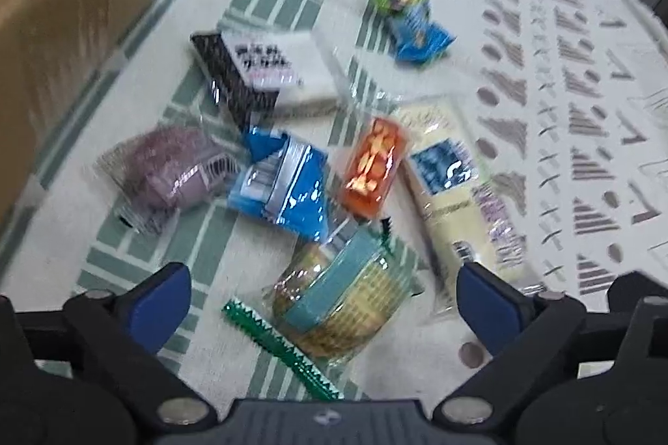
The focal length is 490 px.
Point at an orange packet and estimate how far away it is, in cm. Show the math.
Location: (379, 152)
Edges: (351, 159), (394, 176)
Span in the image = sqrt((394 - 351)^2 + (176 - 159)^2) = 46 px
Physical span: about 2.3 cm
Depth = focal length * physical span / span in the image = 490 * 2.3 / 46 = 24.5 cm
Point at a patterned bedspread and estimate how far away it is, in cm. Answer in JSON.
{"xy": [577, 97], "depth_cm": 37.5}
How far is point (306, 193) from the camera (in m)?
0.203
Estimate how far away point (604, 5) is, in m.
0.490
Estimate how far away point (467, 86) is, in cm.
32.9
